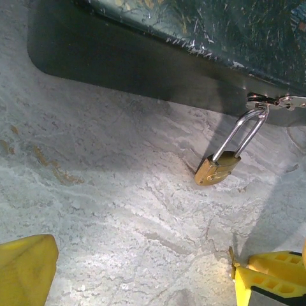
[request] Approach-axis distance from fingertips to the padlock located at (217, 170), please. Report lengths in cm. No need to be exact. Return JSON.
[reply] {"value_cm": 9}
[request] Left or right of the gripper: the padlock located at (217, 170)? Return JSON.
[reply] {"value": "right"}
